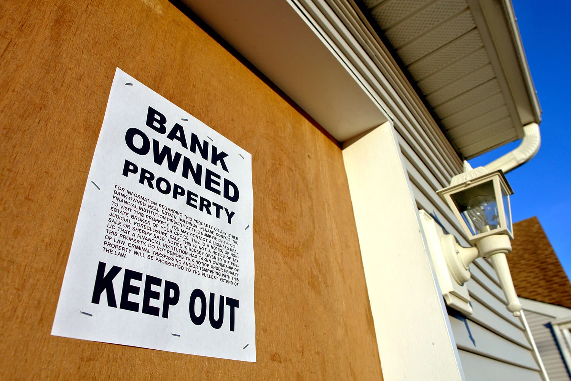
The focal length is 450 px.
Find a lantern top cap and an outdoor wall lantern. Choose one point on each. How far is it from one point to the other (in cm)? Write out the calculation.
Lantern top cap: pixel (475, 178), depth: about 100.2 cm
Outdoor wall lantern: pixel (481, 226), depth: about 100.8 cm
Offset across the image: about 11.0 cm
Depth offset = 100.8 - 100.2 = 0.6 cm
Straight-line distance = sqrt(offset across the image^2 + depth offset^2) = sqrt(11.0^2 + 0.6^2) = 11.0 cm
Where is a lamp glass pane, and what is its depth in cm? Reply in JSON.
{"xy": [478, 207], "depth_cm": 101.9}
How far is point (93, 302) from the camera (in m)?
0.490
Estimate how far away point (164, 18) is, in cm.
70.6
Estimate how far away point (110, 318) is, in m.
0.495
